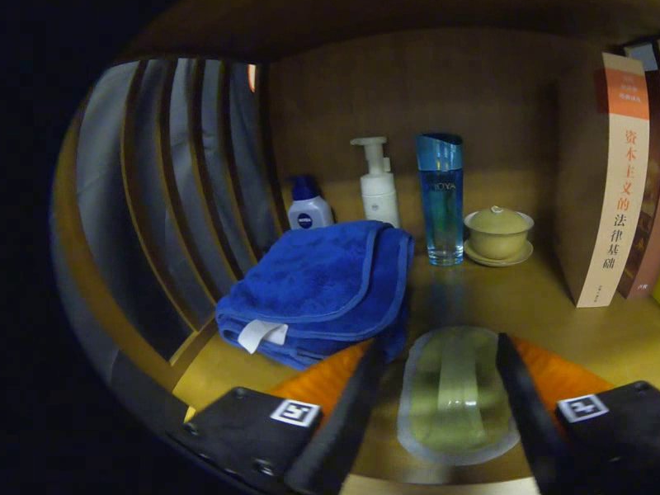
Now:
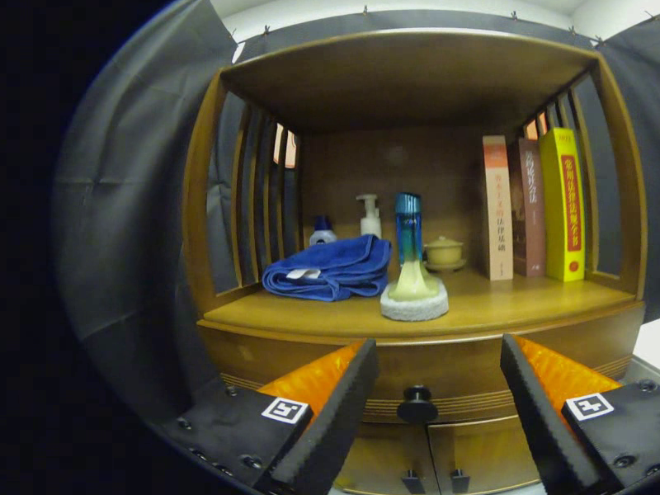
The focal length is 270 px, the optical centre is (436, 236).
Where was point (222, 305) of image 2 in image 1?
[181, 376]
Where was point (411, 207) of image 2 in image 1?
[446, 161]
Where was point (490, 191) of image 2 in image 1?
[614, 163]
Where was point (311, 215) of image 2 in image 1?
[287, 174]
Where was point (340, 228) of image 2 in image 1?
[332, 188]
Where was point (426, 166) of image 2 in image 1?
[470, 85]
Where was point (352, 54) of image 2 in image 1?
out of view
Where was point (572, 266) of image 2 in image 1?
out of view
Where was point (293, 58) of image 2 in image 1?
out of view
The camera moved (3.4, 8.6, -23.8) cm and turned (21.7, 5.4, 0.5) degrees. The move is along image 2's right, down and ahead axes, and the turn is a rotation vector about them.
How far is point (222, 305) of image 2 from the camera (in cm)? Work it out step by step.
In image 1: (181, 376)
Lens distortion: too large to triangulate
Depth by eye ~ 27.8 cm
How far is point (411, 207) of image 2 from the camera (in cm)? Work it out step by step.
In image 1: (446, 161)
Lens distortion: too large to triangulate
Depth by eye ~ 54.0 cm
